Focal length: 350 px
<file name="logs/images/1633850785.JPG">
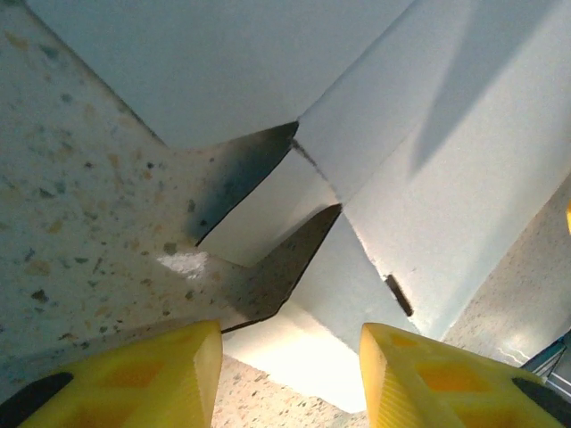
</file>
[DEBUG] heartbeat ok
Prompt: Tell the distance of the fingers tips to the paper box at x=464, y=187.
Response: 11.3cm.

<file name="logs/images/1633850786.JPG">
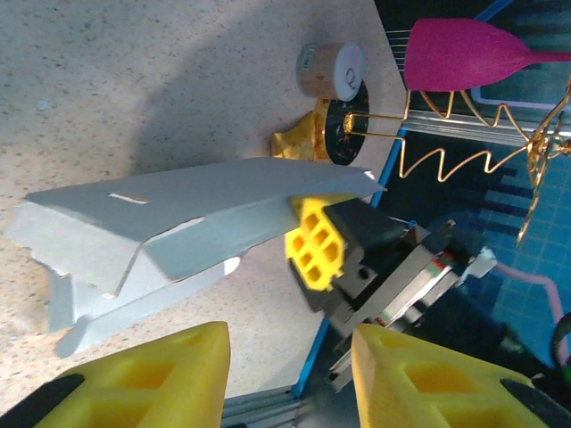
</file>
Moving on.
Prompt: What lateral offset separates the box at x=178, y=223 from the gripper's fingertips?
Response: 5.2cm to the left.

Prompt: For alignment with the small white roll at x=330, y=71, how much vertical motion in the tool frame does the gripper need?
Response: 3.3cm up.

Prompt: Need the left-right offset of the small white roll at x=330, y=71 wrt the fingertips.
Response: 4.9cm to the right.

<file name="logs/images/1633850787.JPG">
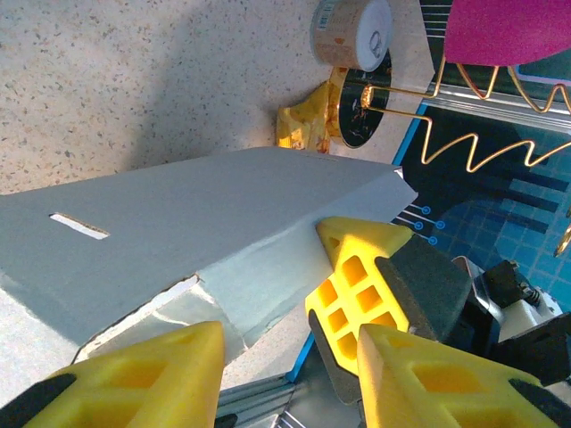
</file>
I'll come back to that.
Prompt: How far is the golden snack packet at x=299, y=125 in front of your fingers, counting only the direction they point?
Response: 32.2cm.

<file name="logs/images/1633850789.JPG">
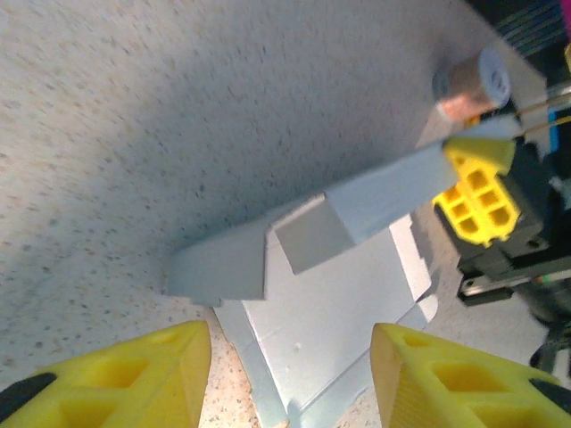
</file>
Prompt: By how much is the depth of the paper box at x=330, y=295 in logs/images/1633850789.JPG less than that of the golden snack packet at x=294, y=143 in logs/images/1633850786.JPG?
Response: 15.3cm.

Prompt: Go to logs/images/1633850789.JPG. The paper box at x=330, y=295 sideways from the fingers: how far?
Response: 3.6cm to the right.

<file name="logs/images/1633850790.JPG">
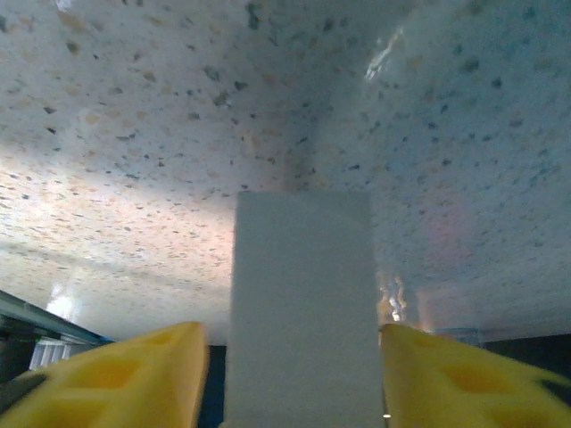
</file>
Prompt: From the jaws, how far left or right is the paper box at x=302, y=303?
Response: 0.3cm to the right.

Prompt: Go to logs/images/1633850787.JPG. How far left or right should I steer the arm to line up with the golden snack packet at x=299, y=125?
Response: 0.8cm to the right.

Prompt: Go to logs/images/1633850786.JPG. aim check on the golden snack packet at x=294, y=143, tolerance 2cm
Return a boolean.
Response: False

